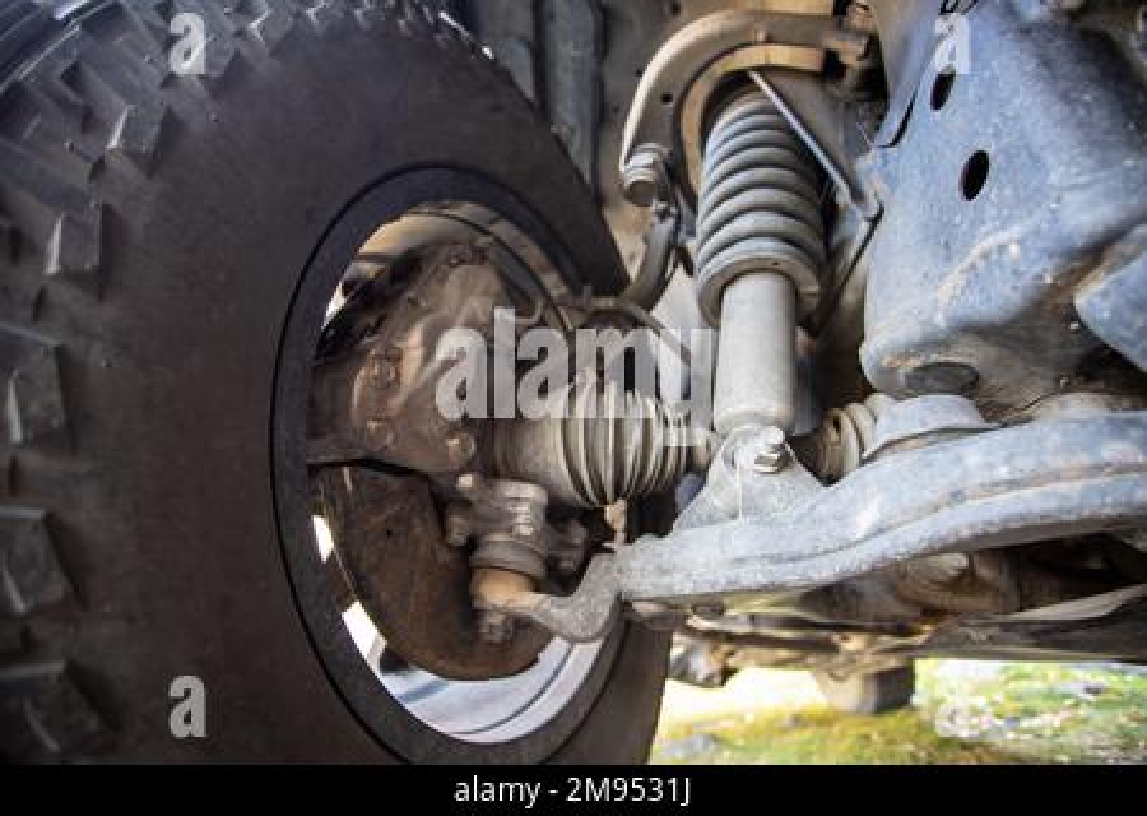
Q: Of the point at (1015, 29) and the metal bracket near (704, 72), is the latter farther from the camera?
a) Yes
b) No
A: a)
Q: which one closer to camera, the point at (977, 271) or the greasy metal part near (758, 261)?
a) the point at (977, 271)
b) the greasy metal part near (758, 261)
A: a)
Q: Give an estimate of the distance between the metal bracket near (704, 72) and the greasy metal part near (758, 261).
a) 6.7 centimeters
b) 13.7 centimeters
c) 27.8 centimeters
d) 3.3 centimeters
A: c)
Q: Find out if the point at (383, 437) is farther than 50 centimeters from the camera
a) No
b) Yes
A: b)
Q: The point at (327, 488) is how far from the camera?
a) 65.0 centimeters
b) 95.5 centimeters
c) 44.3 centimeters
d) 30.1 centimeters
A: b)
